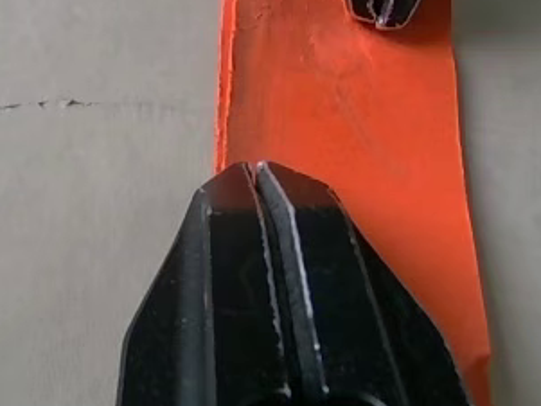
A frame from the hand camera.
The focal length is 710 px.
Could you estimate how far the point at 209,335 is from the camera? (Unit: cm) 6.4 centimetres.
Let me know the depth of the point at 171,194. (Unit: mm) 105 millimetres.
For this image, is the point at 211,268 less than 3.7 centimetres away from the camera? No.
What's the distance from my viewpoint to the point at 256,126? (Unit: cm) 11.0 centimetres.
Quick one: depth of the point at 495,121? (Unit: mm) 115 millimetres.
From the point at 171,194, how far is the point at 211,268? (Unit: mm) 37 millimetres.
